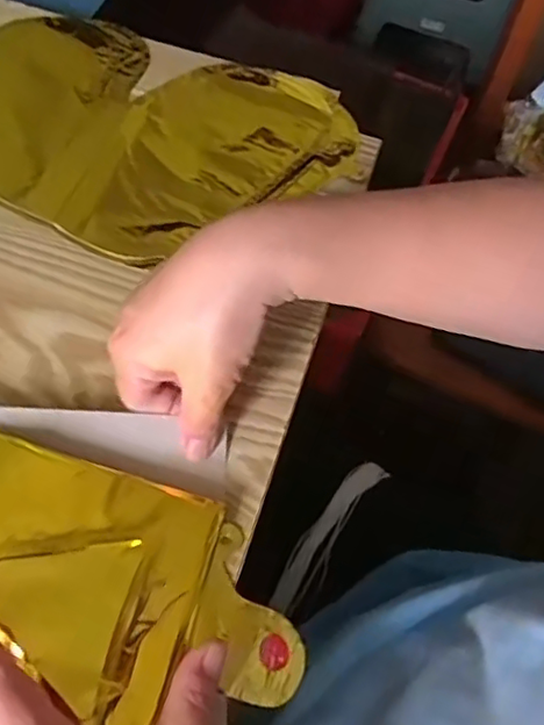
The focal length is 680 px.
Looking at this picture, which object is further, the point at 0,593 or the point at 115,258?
the point at 115,258

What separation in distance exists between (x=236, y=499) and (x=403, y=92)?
0.741 m

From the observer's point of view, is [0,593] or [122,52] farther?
[122,52]

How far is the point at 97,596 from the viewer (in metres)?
0.315

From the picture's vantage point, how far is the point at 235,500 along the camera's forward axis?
14.03 inches

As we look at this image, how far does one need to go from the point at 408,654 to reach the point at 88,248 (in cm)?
30.2

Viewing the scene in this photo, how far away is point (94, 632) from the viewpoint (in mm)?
309

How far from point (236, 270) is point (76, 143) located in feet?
0.762

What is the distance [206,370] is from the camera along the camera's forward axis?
1.029 feet

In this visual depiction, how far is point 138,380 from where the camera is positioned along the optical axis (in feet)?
1.090

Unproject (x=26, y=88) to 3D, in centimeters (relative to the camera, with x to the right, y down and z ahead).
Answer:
(-18.8, -20.9, 48.7)

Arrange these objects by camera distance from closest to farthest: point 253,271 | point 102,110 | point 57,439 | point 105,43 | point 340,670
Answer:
point 253,271
point 57,439
point 340,670
point 102,110
point 105,43

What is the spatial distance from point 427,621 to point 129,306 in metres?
0.245

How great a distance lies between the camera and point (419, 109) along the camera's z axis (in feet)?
3.035

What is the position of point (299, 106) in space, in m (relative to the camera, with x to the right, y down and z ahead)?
(0.019, -0.197, 0.509)

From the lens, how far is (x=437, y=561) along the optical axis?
0.510 m

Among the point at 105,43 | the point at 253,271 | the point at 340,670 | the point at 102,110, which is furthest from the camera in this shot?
the point at 105,43

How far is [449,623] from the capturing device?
1.268 feet

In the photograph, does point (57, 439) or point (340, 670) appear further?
point (340, 670)

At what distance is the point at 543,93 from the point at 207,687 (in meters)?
0.935

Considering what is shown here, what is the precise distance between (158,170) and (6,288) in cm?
13.3

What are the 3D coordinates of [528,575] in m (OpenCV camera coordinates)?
(0.139, 0.116, 0.399)

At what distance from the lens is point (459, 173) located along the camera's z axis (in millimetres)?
969
